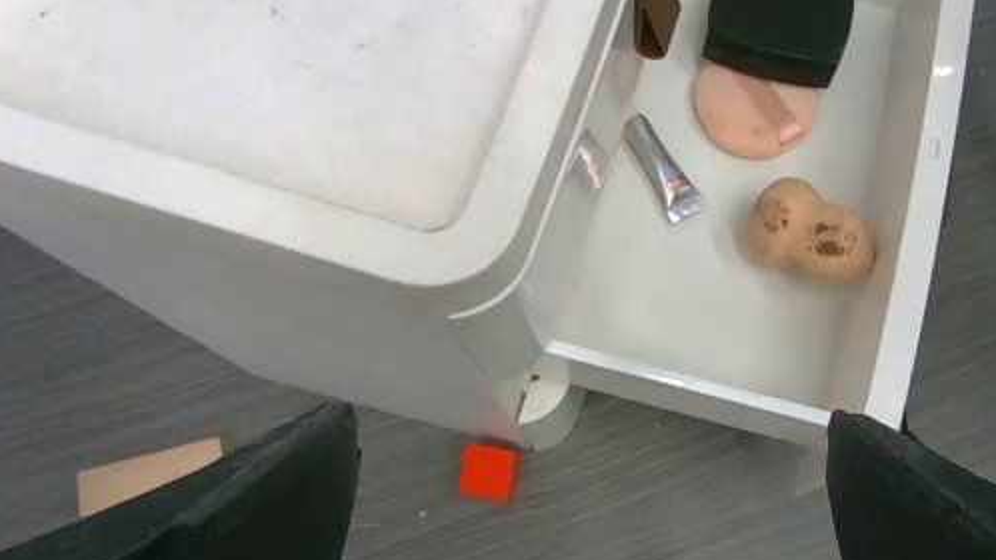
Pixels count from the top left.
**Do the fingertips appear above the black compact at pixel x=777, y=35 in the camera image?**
No.

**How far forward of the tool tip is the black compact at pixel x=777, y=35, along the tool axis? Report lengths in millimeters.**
Something like 271 millimeters.

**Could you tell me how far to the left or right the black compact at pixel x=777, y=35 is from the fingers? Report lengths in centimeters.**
Estimate: 8.2 centimeters to the right.

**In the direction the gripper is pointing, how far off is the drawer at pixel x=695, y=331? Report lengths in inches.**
Estimated 6.3 inches.

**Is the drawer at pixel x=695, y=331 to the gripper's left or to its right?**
The answer is right.

